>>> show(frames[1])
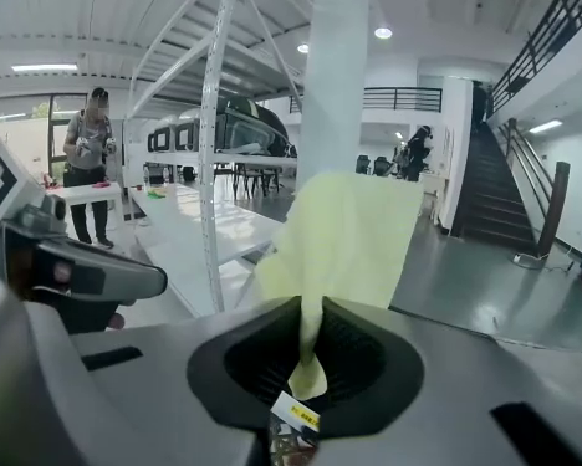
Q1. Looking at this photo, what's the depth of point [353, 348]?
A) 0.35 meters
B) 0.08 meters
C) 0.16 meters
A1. B

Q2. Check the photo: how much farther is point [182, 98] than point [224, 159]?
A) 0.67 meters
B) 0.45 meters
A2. B

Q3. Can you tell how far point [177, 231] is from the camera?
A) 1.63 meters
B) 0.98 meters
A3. B

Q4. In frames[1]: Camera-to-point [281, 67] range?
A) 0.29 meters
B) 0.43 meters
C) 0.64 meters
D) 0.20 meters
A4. C

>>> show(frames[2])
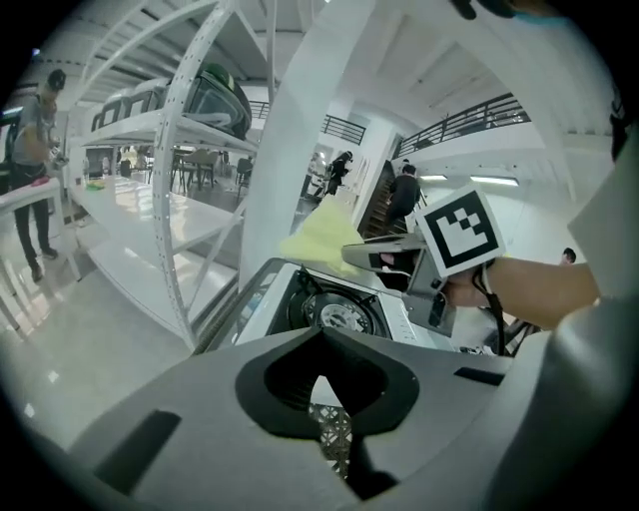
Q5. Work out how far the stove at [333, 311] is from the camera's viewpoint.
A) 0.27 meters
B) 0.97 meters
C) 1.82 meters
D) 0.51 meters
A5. A

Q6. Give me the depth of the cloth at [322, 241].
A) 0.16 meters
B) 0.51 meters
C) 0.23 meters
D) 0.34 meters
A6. C

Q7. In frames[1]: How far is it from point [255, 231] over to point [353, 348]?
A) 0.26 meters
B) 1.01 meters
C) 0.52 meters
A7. B

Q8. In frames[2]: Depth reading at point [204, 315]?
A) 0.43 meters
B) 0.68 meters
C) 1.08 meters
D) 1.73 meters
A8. B

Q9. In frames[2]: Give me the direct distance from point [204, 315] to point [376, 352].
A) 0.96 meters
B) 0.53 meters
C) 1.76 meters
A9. A

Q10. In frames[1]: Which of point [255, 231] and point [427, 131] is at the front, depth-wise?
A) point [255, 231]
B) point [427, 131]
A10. A

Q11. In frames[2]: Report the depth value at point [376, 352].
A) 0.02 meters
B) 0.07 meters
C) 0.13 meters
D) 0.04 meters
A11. B

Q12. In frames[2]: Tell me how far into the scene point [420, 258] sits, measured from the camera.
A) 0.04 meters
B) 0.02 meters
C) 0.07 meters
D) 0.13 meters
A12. D

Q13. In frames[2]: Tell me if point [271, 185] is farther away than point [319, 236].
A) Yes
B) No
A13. A

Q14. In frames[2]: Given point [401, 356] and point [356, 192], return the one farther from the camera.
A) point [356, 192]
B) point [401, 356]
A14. A

